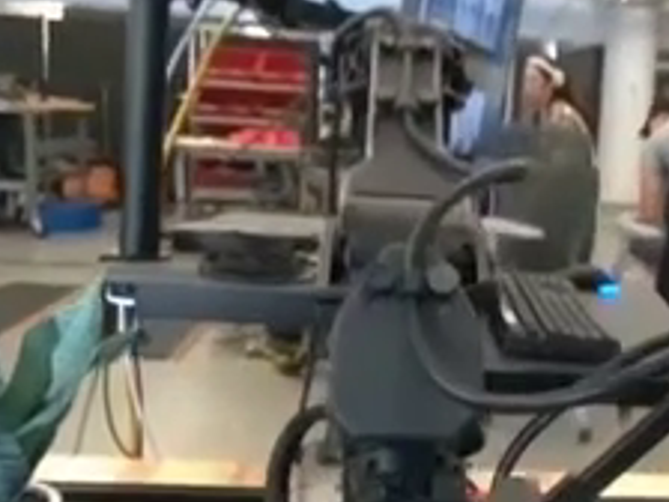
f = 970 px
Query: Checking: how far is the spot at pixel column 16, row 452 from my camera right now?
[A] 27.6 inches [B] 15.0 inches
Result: A
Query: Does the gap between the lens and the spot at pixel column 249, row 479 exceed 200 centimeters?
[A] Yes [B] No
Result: B
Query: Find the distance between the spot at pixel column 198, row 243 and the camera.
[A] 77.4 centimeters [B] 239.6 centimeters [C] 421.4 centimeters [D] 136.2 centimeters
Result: D
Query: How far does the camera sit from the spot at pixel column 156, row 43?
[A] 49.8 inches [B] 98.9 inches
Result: A
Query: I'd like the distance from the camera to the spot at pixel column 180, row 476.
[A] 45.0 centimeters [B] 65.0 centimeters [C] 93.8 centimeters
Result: C
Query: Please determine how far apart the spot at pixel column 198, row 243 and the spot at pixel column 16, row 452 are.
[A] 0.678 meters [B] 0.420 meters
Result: A
